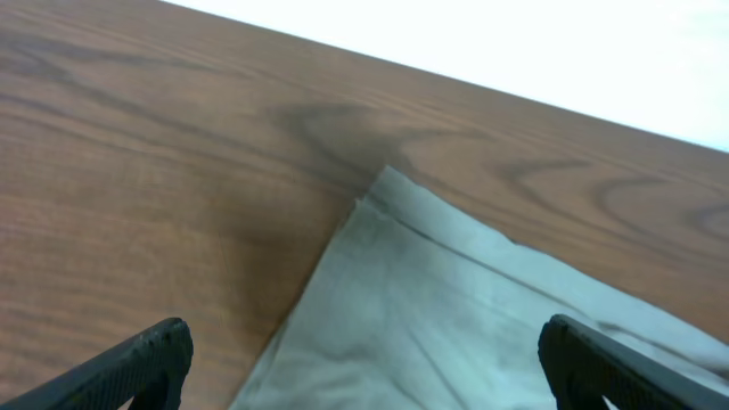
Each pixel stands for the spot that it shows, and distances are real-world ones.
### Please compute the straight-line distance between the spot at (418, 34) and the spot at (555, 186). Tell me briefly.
Best guess: 18.6 centimeters.

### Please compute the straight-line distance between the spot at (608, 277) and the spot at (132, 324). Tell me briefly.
Best guess: 35.4 centimeters.

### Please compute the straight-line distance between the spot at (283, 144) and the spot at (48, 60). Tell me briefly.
Best guess: 19.0 centimeters.

